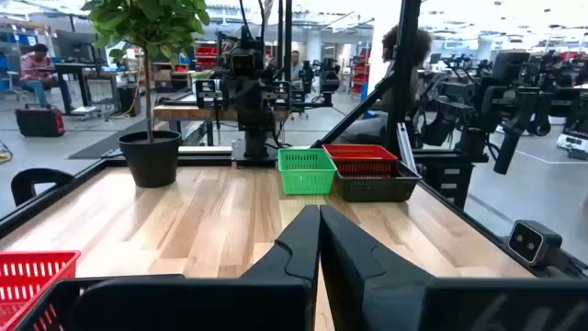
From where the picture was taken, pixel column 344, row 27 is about 166.1 inches away.
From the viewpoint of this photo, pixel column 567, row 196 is 113.7 inches away.
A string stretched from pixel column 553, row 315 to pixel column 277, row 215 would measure 19.8 inches.
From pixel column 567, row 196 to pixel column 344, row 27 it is 129.7 inches.
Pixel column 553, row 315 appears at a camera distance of 1.4 inches.
